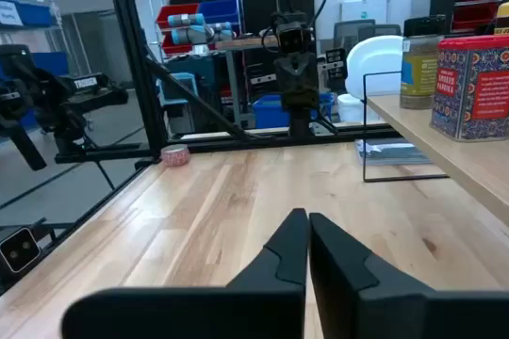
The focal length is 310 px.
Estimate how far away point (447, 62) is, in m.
0.263
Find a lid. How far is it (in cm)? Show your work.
Pixel: (427, 24)
Endpoints: (405, 26), (445, 24)
Size in the image = √((445 − 405)² + (26 − 24)²) = 40 px
Actual size ≈ 4.3 cm
Depth = focal length × actual size ÷ size in the image = 310 × 4.3 ÷ 40 = 33.3 cm
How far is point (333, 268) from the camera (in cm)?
7.3
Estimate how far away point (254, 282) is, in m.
0.059
